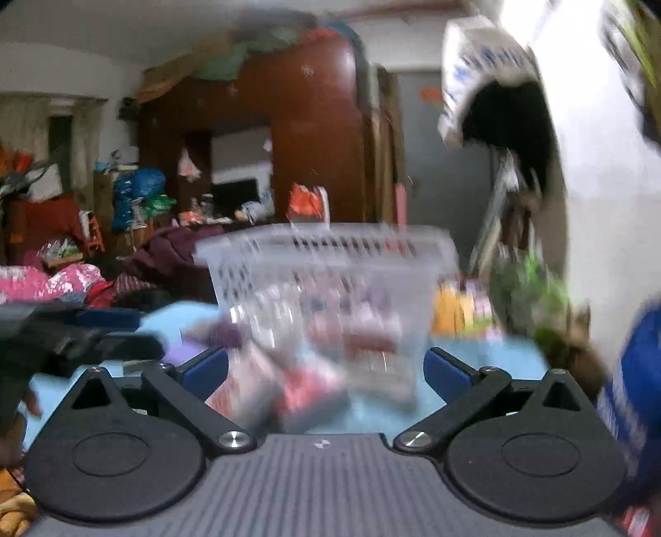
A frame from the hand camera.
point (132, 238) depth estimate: 2.7 m
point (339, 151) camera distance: 2.3 m
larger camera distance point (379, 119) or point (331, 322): Point (379, 119)
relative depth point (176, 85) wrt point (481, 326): 1.8 m
